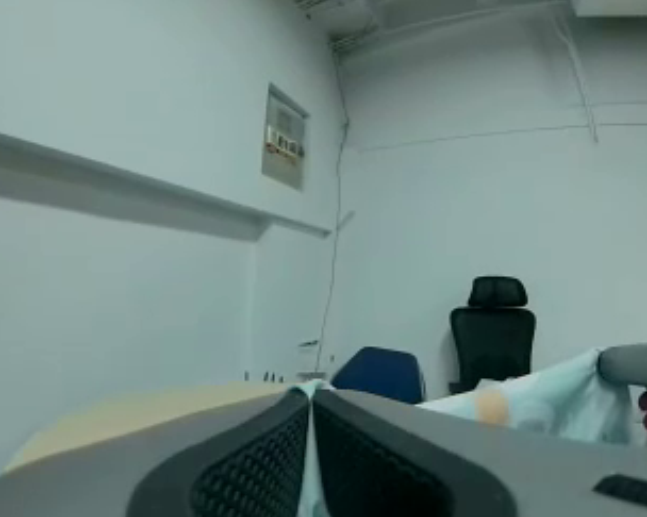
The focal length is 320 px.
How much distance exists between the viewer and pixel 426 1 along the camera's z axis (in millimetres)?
1977

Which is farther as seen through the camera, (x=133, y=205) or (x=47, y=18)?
(x=133, y=205)

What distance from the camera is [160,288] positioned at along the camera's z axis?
4.092 ft

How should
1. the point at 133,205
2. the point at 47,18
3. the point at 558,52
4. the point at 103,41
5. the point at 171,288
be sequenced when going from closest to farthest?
1. the point at 47,18
2. the point at 103,41
3. the point at 133,205
4. the point at 171,288
5. the point at 558,52

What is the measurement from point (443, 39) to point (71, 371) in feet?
9.521

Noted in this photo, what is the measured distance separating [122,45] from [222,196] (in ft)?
2.359

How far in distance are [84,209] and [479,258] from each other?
204.2 cm

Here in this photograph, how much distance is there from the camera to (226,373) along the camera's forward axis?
1594 mm

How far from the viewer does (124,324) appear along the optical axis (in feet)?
3.609

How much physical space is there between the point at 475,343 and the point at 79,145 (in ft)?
6.589

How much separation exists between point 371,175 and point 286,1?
1.312 m

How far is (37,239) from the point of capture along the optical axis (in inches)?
31.84

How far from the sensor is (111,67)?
2.733 ft

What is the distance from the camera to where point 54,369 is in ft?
2.797

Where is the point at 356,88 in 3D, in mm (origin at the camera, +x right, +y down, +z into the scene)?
(272, -1327, 2315)

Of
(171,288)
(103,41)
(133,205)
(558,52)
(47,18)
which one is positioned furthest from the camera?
(558,52)

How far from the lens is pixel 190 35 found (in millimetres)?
1098

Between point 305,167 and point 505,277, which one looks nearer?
point 505,277

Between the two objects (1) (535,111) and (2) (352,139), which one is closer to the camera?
(1) (535,111)

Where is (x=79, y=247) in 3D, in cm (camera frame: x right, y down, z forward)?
(-84.2, -2.7, 94.0)

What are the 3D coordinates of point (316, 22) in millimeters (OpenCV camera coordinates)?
(-31, -1737, 2021)

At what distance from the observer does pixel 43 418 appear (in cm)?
80.2

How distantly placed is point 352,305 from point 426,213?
80.2 centimetres
